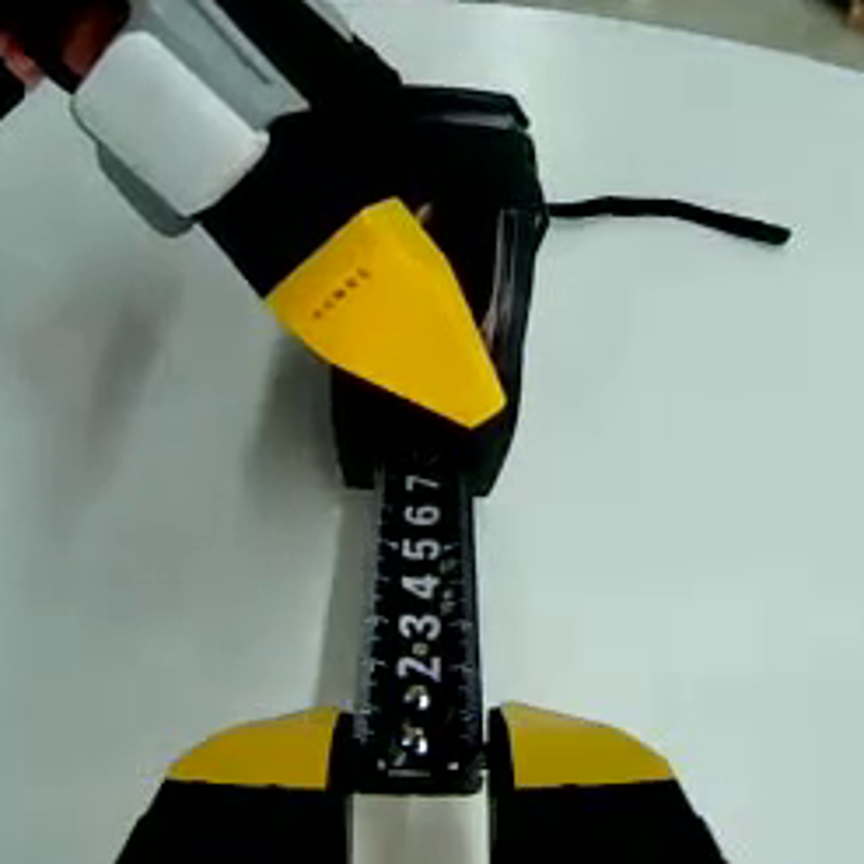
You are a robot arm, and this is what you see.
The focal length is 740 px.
Horizontally in the image, is the tape measure seen at (421,701) on the left or the right of the black strap seen at (760,232)? -> Left
width of the tape measure seen at (421,701) less than 0.03 m? -> Yes
Is the black strap seen at (760,232) closer to the camera than the tape measure seen at (421,701)? Answer closer if so, farther if not. -> Farther
To reach the tape measure seen at (421,701) in this image, which way should the black strap seen at (760,232) go vertically? -> Down
